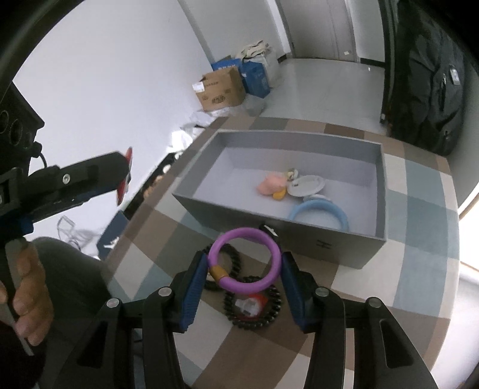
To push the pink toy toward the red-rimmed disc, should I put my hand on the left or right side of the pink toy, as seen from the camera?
right

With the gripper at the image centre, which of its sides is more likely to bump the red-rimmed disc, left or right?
left

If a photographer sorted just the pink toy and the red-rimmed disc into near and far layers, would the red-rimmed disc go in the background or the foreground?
the foreground

